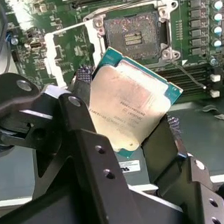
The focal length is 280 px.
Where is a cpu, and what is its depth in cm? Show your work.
Pixel: (135, 104)
Endpoints: (90, 84), (156, 124)
Span in pixels = √((156 − 90)² + (124 − 84)²) = 77 px
Real span ≈ 4.1 cm
Distance = focal length × real span ÷ span in pixels = 280 × 4.1 ÷ 77 = 14.9 cm
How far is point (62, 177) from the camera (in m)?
0.092
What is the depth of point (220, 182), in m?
0.222
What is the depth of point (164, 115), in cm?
15.0
